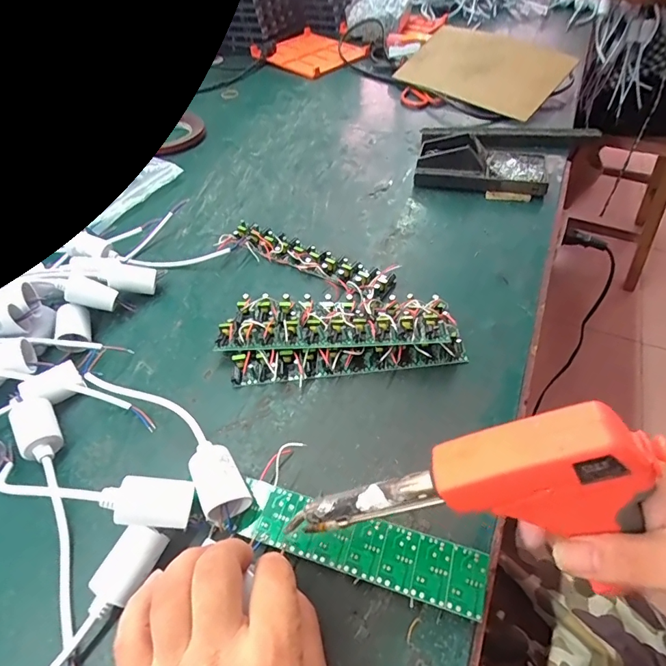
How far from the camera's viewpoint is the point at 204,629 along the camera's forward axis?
19.8 cm

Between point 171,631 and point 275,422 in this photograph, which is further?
point 275,422

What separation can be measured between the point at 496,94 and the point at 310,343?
2.074 ft

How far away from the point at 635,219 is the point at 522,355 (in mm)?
1714

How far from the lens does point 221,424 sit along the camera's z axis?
1.148 feet

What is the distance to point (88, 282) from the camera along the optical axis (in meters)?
0.414

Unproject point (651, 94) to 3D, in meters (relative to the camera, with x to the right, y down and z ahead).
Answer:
(0.798, -0.596, 1.073)

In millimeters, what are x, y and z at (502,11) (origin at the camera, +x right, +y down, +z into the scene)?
(439, -830, 1109)

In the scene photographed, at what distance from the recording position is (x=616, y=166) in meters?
1.455

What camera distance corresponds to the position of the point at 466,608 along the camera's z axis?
24.3 centimetres

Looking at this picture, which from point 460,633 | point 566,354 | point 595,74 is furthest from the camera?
point 566,354

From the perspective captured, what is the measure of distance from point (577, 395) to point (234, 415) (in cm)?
129.3

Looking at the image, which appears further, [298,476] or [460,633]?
[298,476]

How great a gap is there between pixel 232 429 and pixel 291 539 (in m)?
0.106

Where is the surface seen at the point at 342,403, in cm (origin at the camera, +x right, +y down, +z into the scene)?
(0.8, 5.9, 35.6)

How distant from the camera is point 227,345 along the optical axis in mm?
381

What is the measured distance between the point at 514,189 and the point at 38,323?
0.532 metres

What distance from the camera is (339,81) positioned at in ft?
2.753

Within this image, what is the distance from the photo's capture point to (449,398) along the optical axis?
0.358 meters

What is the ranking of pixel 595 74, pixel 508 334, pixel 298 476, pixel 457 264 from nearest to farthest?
1. pixel 298 476
2. pixel 508 334
3. pixel 457 264
4. pixel 595 74

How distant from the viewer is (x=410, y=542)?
268 mm

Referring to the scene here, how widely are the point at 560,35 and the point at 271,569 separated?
1.361 meters
